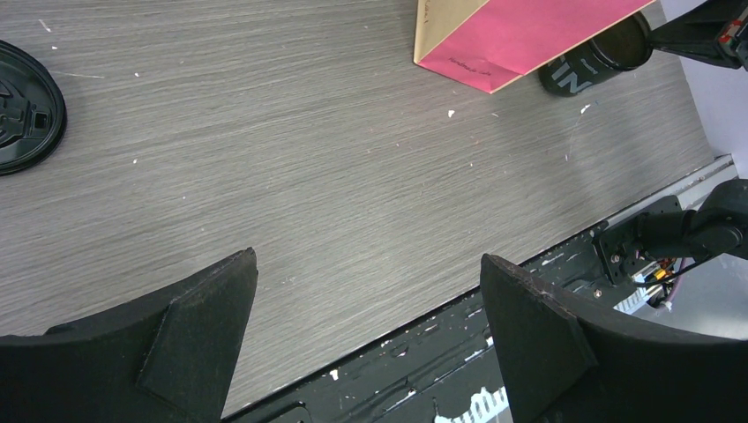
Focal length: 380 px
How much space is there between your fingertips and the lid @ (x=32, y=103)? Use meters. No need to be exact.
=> roughly 0.28 m
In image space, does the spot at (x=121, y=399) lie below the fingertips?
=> yes
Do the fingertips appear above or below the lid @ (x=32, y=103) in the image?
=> below
